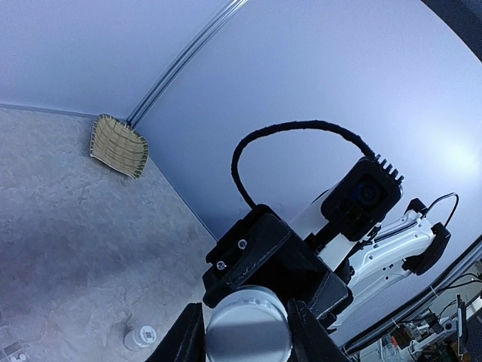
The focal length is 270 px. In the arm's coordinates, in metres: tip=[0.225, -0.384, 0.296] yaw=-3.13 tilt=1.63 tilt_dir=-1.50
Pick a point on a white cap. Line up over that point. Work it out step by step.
White cap: at (248, 329)
Spot straight below the gripper: (245, 313)
Offset right in the picture ≈ -0.004 m
Offset up in the picture ≈ -0.013 m
Picture right, in the arm's axes = (cos(yaw), sin(yaw)) = (cos(-3.13), sin(-3.13)) = (-1.000, -0.012)
Picture up, in the arm's axes = (-sin(yaw), cos(yaw)) = (0.012, -1.000)
Move = offset right * picture right + offset up * picture up = -0.004 * (-1.000, -0.012) + (-0.013) * (0.012, -1.000) = (0.004, 0.013) m
Goal = tip + move = (0.225, -0.384) + (0.004, 0.013) = (0.229, -0.371) m
Distance to move = sqrt(0.004^2 + 0.013^2) = 0.014 m
Lined up to begin with (within 0.02 m)? 0.014 < 0.02, so yes
